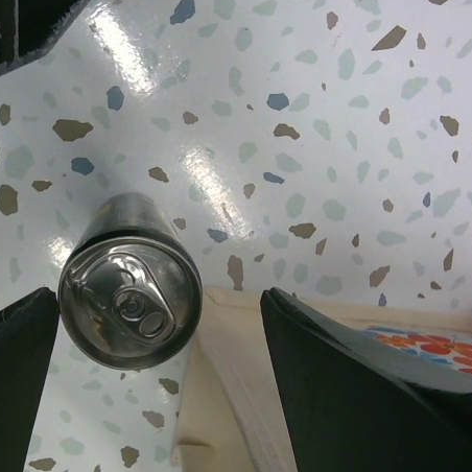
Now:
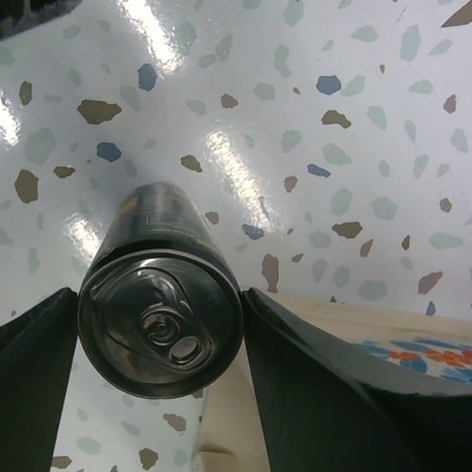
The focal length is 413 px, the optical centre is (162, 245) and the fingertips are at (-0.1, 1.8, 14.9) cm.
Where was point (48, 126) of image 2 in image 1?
[26, 144]
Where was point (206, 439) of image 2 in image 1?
[183, 432]
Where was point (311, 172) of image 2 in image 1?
[267, 180]
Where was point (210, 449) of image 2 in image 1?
[188, 442]
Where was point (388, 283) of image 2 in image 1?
[343, 278]
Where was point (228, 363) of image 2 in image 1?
[189, 337]
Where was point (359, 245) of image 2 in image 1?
[314, 245]
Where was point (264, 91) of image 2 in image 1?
[221, 108]
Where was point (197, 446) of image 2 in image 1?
[176, 440]
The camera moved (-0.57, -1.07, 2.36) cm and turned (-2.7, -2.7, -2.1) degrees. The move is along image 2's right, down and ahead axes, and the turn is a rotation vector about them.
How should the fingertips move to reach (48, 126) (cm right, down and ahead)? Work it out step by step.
In image 1: (26, 144)
Lens distortion: small
Corrected for the turn = (26, 144) rotated by (2.7, 2.7, 2.1) degrees = (50, 120)
Shift in y = 120 − 126 = -6 px, too small to triangulate
Depth ≈ 25.9 cm
Right of the camera = (x − centre x) × depth ÷ focal length = (48 − 162) × 25.9 ÷ 413 = -7.1 cm
Down from the camera = (y − centre y) × depth ÷ focal length = (126 − 245) × 25.9 ÷ 413 = -7.5 cm
Offset = (right, down, depth) − fingertips = (-7.1, -7.5, 25.9) − (-0.1, 1.8, 14.9) = (-7.0, -9.3, 11.0) cm
Is that point where the fingertips would close? no
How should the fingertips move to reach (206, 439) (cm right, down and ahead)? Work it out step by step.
In image 1: (183, 432)
Lens distortion: small
Corrected for the turn = (183, 432) rotated by (2.7, 2.7, 2.1) degrees = (196, 411)
Shift in y = 411 − 439 = -28 px
Pixels from centre = 411 − 245 = 166 px
Depth = (focal length × move down − pixels from centre × move ahead) ÷ shift = (413 × (-1.07) − 166 × 2.36) ÷ (-28) = (-441.91 − 391.76) ÷ (-28) = -833.67 ÷ (-28) = 29.8 cm
Right of the camera = (x − centre x) × depth ÷ focal length = (206 − 162) × 29.8 ÷ 413 = 3.2 cm
Down from the camera = (y − centre y) × depth ÷ focal length = (439 − 245) × 29.8 ÷ 413 = 14.0 cm
Offset = (right, down, depth) − fingertips = (3.2, 14.0, 29.8) − (-0.1, 1.8, 14.9) = (3.3, 12.2, 14.9) cm
Is that point where the fingertips would close? no
